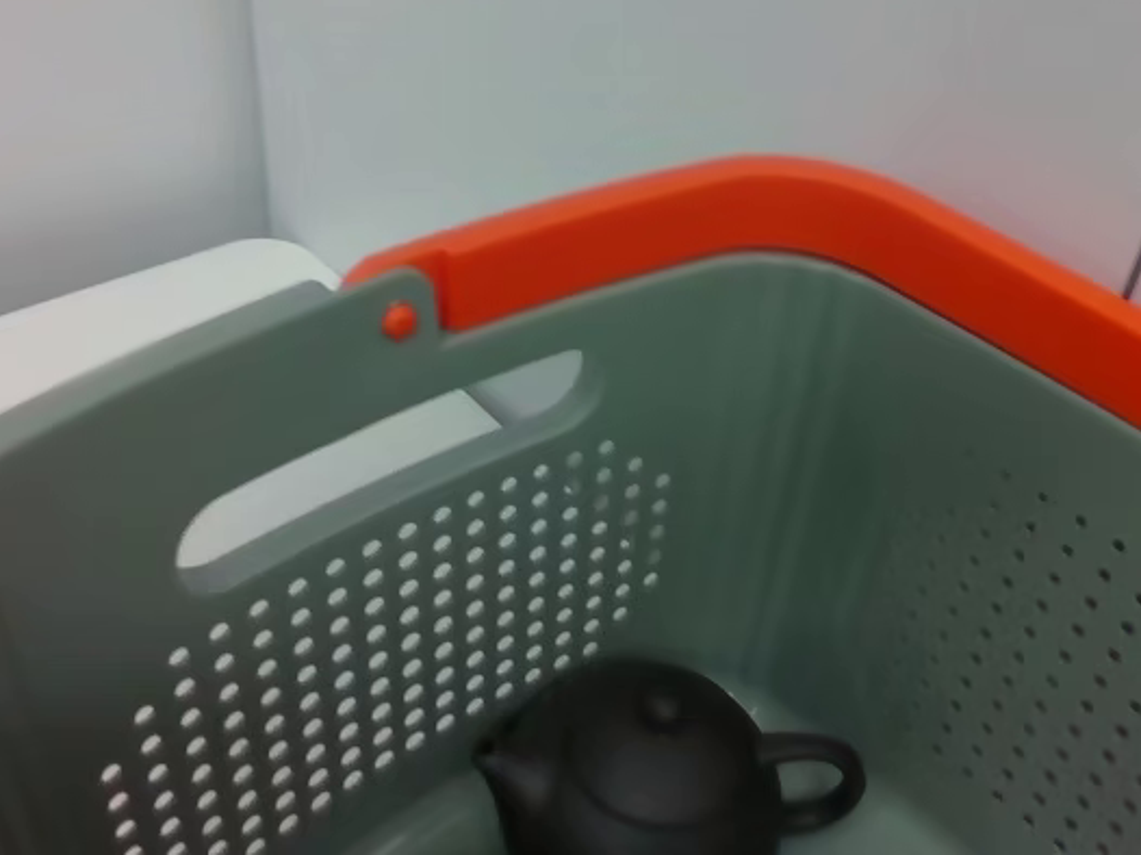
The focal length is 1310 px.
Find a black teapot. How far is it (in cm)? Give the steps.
Position in the image: (634, 758)
Opposite edges: (476, 757), (857, 757)
Size in pixels = 857 - 476 = 381 px
True size: about 11.1 cm
Distance from the camera = focal length * true size / size in pixels = 1310 * 11.1 / 381 = 38.2 cm
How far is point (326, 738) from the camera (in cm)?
34.1
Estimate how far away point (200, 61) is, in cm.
58.6
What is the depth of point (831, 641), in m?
0.400
